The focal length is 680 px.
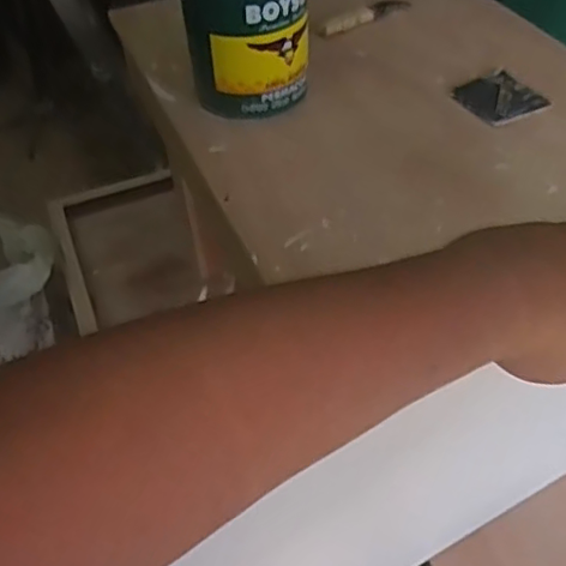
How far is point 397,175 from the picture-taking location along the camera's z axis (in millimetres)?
840

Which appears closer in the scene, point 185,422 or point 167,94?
point 185,422

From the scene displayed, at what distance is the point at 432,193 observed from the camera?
0.813 metres

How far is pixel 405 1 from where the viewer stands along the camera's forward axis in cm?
112.9

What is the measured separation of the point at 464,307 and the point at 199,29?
2.259 ft

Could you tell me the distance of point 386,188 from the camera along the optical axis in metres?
0.820

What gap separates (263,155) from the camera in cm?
87.2

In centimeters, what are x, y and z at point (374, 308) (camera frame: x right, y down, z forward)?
(3.4, 0.9, 25.0)

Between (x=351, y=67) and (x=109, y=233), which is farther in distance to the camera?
(x=109, y=233)

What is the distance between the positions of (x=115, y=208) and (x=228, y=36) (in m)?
0.863

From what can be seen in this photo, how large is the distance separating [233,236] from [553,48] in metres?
0.577

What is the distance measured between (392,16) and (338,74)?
0.191 meters

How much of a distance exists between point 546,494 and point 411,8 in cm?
84.6

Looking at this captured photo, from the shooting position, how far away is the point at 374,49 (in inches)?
40.52

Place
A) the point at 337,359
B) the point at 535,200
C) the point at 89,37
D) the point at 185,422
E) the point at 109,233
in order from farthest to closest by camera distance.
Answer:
1. the point at 89,37
2. the point at 109,233
3. the point at 535,200
4. the point at 337,359
5. the point at 185,422

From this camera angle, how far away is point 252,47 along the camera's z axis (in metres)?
0.850

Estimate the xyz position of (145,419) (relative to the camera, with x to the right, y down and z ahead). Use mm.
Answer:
(-40, 39, 198)

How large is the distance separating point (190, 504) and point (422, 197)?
0.646 m

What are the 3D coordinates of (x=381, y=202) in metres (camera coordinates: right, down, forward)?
(0.118, -0.096, 0.804)

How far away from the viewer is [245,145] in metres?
0.883

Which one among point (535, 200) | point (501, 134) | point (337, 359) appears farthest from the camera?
point (501, 134)

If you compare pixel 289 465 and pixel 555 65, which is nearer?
pixel 289 465

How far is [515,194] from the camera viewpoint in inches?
31.47
